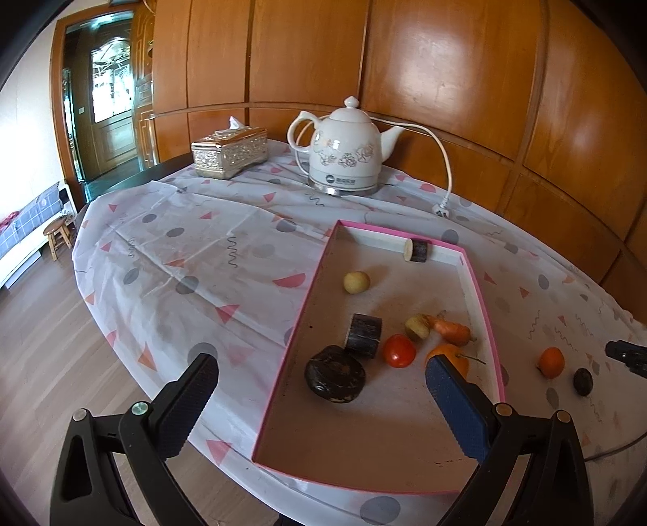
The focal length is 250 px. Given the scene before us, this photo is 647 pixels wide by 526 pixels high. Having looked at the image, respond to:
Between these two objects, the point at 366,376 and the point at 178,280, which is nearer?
the point at 366,376

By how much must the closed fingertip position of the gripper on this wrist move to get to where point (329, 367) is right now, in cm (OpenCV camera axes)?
(0.6, 2.8, 4.6)

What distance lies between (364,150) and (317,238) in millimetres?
208

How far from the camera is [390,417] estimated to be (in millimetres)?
173

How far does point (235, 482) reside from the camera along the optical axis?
148 millimetres

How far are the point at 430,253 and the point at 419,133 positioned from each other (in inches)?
12.57

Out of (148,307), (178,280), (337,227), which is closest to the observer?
(148,307)

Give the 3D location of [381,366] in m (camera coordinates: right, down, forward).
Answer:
(0.053, 0.075, 0.208)

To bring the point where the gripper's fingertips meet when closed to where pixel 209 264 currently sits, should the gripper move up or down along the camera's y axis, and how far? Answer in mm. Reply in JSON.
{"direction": "up", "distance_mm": 57}

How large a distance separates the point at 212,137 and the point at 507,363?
0.69 meters

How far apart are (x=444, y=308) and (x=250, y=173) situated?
0.51 meters

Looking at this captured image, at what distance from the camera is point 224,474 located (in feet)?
0.50

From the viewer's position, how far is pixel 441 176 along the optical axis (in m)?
0.48

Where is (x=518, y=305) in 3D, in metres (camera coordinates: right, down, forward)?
(0.297, 0.035, 0.288)

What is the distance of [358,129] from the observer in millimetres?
393

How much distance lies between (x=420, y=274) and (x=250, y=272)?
0.21m

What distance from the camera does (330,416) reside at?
6.82 inches

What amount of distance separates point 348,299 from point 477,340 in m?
0.15

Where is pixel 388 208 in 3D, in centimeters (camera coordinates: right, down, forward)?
(11.6, -12.8, 41.0)

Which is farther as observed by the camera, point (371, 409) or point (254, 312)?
point (254, 312)

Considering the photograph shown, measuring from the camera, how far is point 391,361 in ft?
0.64

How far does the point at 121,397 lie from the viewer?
18.3 cm

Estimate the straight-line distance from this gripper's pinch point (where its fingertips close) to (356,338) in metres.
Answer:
0.07

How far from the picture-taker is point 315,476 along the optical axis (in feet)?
0.45

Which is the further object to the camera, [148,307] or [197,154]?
[197,154]

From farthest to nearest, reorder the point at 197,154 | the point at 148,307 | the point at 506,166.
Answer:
the point at 197,154 → the point at 506,166 → the point at 148,307

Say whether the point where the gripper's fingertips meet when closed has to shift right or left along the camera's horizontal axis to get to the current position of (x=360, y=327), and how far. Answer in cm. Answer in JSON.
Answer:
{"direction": "right", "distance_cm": 3.1}
